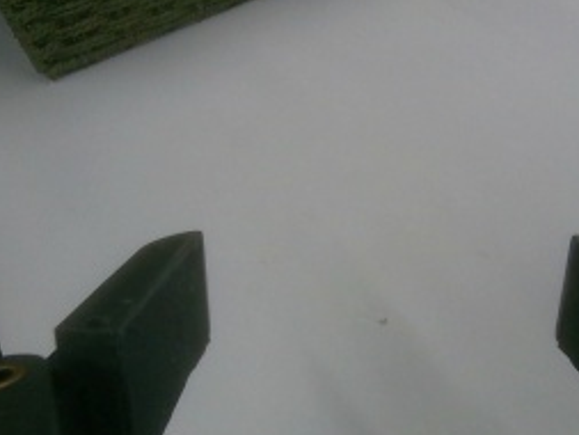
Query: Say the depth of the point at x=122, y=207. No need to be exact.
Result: around 0.27 meters
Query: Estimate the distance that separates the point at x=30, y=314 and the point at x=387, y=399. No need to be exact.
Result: around 0.16 meters
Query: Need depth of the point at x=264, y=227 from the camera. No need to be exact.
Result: around 0.24 meters
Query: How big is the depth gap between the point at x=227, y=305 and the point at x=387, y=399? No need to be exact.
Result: around 0.04 meters
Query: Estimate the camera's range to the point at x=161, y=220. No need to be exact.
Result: around 0.26 meters
